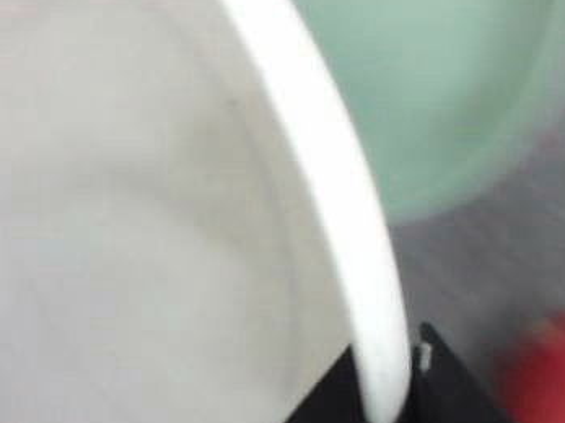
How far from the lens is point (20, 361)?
0.231 metres

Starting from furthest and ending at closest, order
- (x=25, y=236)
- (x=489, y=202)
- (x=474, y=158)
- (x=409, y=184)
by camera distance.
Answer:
(x=489, y=202), (x=409, y=184), (x=474, y=158), (x=25, y=236)

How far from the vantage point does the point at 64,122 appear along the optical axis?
0.592 feet

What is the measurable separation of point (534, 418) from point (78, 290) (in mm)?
182

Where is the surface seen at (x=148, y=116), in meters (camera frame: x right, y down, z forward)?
(-0.027, -0.020, 0.158)

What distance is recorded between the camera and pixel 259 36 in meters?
0.084

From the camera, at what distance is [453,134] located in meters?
0.275

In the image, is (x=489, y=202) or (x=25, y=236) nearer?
(x=25, y=236)

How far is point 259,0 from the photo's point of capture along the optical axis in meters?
0.085

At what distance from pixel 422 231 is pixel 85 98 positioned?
0.221 meters

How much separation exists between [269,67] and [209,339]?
0.105 m

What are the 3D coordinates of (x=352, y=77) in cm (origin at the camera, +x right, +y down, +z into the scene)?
(2.8, -5.4, 29.6)

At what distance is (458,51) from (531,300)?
147 mm

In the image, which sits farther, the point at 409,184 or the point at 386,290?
the point at 409,184

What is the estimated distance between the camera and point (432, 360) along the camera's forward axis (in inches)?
4.47

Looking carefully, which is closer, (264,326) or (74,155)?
(264,326)

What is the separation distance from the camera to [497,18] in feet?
0.821

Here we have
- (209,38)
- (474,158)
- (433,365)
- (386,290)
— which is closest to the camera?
(386,290)

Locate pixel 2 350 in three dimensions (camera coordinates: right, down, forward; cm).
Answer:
(-8.0, 4.0, 23.4)

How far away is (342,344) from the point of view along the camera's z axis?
0.138m

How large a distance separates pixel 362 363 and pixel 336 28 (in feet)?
0.713

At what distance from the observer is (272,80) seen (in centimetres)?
8.3
